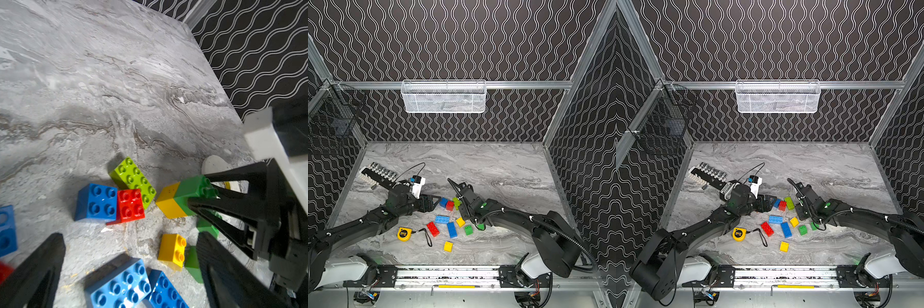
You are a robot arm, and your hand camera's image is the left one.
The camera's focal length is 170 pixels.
**Question:** How far in front of the tool tip does the blue oblong brick at (119, 285) sit along the gripper's axis, ignoring sideways offset, in cm? Digits only.
**Answer:** 3.1

**Question:** Operator question: is the blue oblong brick at (119, 285) to the gripper's left in this view? Yes or no?
**Answer:** Yes.

**Question:** My hand camera: how far up or down to the blue oblong brick at (119, 285) from my aim, in cm?
**Answer:** down 10.2

**Question:** I want to know the distance between the gripper fingertips and the lime oblong brick at (134, 180). (Unit: cm) Digits only.
**Answer:** 13.1

